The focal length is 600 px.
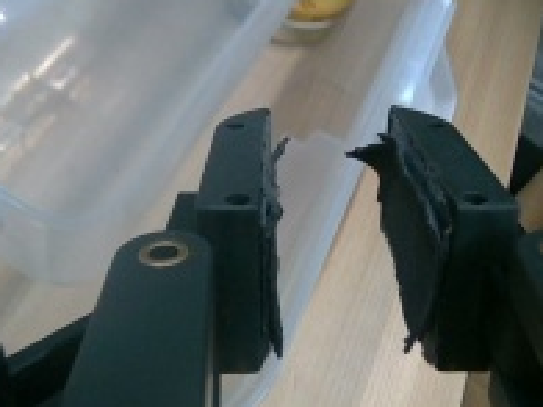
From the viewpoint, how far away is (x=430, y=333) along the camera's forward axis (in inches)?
3.32

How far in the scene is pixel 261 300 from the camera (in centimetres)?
8.3

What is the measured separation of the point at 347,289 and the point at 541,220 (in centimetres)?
16.2

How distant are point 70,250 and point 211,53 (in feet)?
0.41

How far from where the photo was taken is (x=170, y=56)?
29.5 cm

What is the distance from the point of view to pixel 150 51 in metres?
0.29

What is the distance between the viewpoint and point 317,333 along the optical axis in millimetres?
251

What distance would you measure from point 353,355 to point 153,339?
0.659ft

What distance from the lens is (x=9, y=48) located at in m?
0.27

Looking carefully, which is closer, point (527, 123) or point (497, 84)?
point (497, 84)

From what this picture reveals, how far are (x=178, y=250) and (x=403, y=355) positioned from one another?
0.20 m

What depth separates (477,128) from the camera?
1.085 ft

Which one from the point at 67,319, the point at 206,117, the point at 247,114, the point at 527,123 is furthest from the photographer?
the point at 527,123

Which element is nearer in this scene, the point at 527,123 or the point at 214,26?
the point at 214,26

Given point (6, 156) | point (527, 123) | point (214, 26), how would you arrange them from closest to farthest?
point (6, 156), point (214, 26), point (527, 123)

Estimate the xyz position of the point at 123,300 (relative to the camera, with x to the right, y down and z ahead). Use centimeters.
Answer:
(-1.6, 1.1, 6.7)

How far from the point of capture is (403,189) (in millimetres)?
97

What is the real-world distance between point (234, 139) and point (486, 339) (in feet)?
0.16

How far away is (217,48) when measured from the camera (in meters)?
0.31

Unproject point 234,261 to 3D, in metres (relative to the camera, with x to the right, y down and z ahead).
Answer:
(-0.005, 0.008, 0.081)

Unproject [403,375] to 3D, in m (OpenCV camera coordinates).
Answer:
(0.055, 0.071, 0.252)

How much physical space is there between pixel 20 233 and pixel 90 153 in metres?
0.05
